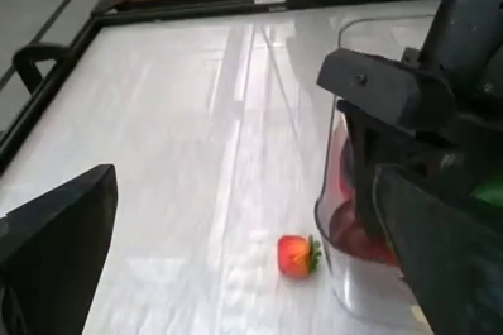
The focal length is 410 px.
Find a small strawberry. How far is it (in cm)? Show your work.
Location: (298, 254)
Endpoints: (298, 235), (298, 280)
Span in the image = 280 − 235 = 45 px
Physical span ≈ 3.4 cm
Distance from the camera = focal length × physical span ÷ span in the image = 410 × 3.4 ÷ 45 = 31.0 cm
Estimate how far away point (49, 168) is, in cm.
48.6
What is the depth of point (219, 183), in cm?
41.9
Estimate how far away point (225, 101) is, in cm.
50.9
